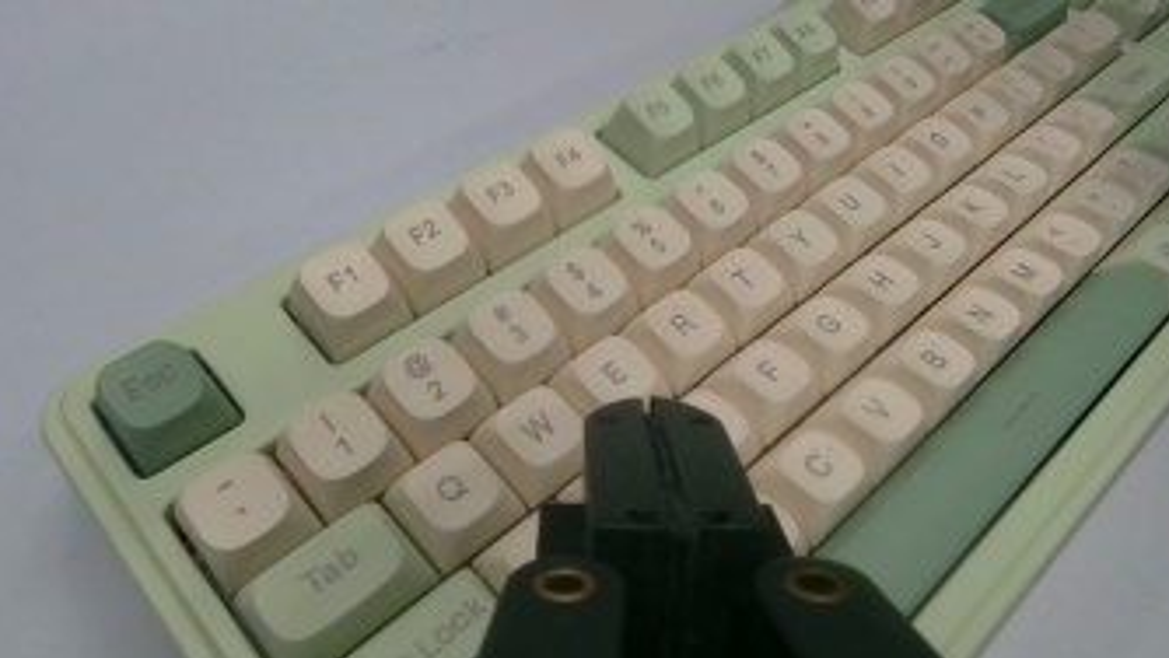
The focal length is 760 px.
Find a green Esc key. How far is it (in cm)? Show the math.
Location: (162, 404)
Edges: (129, 350), (193, 451)
Apparent span = √((193 − 129)² + (451 − 350)²) = 120 px
Actual span ≈ 2.0 cm
Distance = focal length × actual span / apparent span = 760 × 2.0 / 120 = 12.7 cm
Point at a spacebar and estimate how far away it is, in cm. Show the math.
Location: (918, 519)
Edges: (971, 401), (1039, 466)
Apparent span = √((1039 − 971)² + (466 − 401)²) = 94 px
Actual span ≈ 1.7 cm
Distance = focal length × actual span / apparent span = 760 × 1.7 / 94 = 13.7 cm
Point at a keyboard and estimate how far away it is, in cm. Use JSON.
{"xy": [908, 236], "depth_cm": 17.1}
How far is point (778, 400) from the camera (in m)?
0.14
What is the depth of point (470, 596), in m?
0.12
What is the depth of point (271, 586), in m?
0.12
